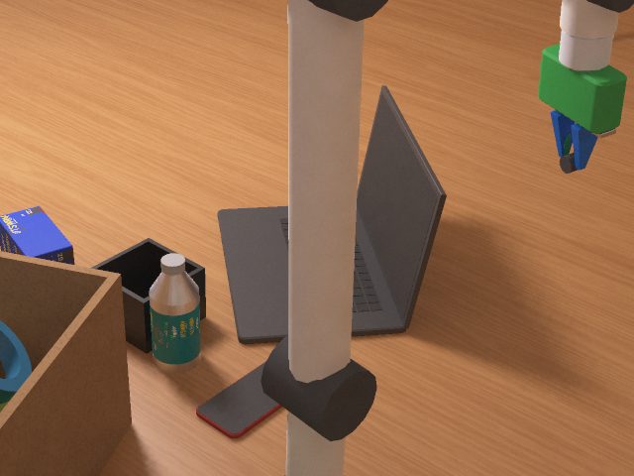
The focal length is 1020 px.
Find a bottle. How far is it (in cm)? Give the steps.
Location: (174, 317)
Endpoints: (151, 313), (199, 312)
Apparent span = sqrt((199 - 151)^2 + (313 - 312)^2) = 48 px
Physical span ≈ 6.1 cm
Depth = focal length * physical span / apparent span = 1020 * 6.1 / 48 = 129.6 cm
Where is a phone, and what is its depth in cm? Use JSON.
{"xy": [239, 406], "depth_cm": 127.4}
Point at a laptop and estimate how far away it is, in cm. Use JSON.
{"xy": [381, 242], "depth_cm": 154.4}
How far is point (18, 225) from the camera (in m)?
1.498
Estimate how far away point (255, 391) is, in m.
1.299
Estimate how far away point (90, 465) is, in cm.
114.5
